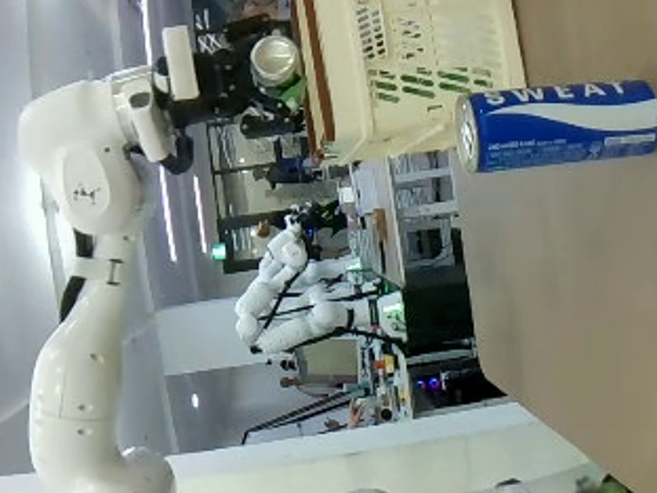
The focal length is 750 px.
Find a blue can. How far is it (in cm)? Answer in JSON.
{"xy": [563, 127], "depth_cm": 45.9}
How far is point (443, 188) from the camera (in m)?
3.552
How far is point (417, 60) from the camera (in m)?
0.702
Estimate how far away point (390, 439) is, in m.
1.873
